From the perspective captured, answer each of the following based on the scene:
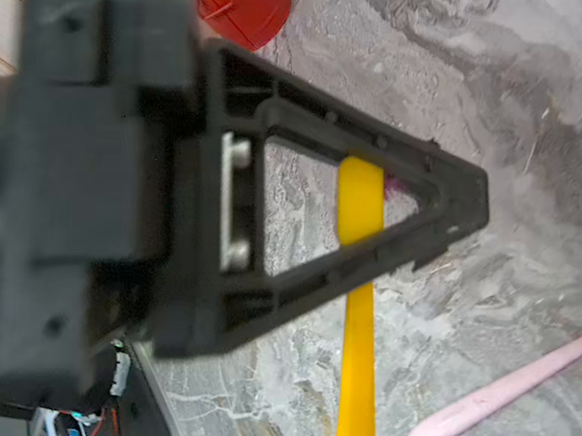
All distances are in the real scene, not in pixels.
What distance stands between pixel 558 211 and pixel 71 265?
312mm

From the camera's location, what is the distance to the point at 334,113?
0.407 ft

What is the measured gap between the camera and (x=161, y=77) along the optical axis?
94 millimetres

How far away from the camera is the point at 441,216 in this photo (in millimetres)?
131

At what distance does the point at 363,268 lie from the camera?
12.4cm

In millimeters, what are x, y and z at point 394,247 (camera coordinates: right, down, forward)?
(26, 6, 127)

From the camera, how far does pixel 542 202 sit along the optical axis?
330 mm

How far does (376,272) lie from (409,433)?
23.5cm

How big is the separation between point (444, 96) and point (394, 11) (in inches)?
4.79

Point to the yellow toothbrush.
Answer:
(353,366)

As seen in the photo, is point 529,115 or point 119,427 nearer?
point 529,115

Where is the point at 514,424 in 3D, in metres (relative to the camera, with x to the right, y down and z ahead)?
(0.127, 0.108, 0.292)

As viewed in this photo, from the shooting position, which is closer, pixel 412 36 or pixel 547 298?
pixel 547 298

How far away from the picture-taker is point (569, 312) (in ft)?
0.97

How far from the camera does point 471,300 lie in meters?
0.33

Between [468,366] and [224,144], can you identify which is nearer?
[224,144]

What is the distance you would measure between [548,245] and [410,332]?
0.10 metres

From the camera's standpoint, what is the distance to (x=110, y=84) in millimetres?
95
